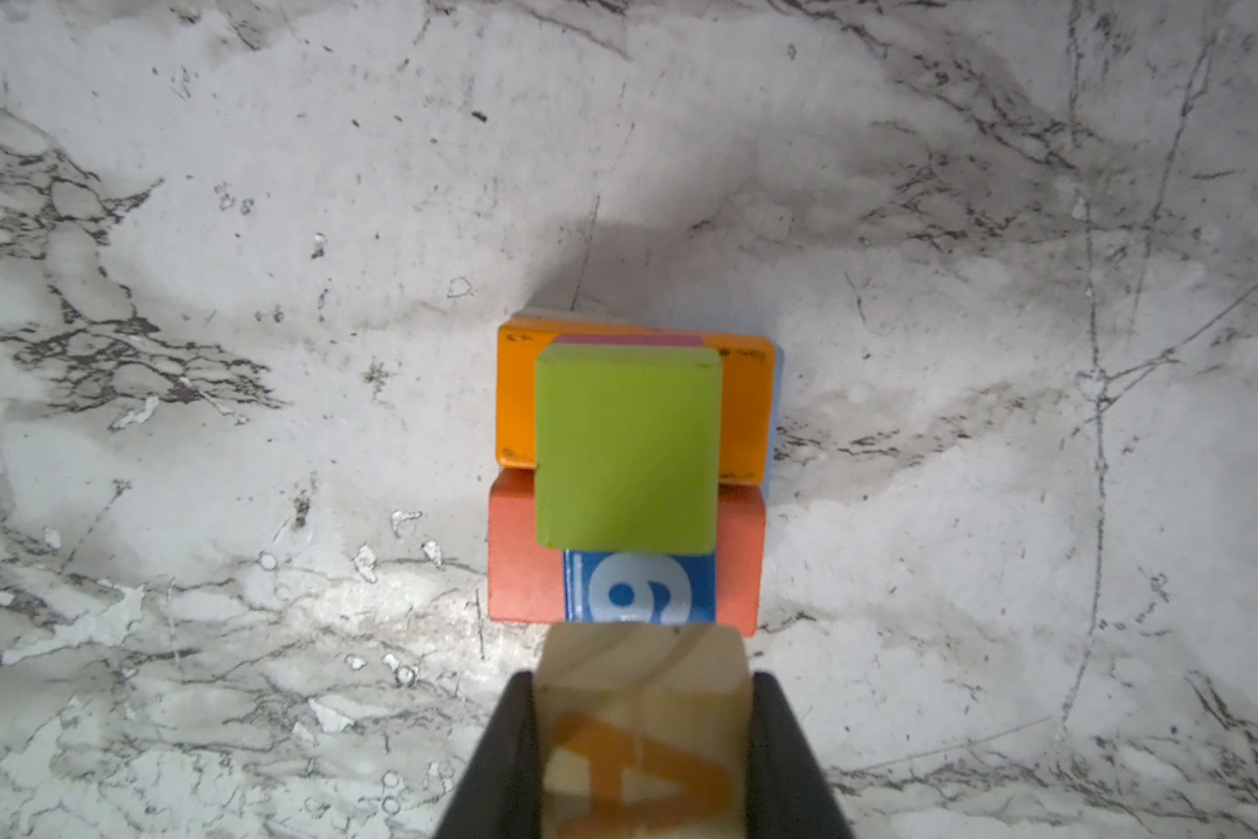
- Set the gripper width for the green block located at 622,402: how wide is it (cm)? Number only.
= 2.9
- How far from the camera would you say the tan block located at 641,692 is (cm)? Number only.
= 8.3
- How long would a straight line from the orange slab located at 529,332 to the tan block located at 641,692 be (cm)? Number only.
= 6.9
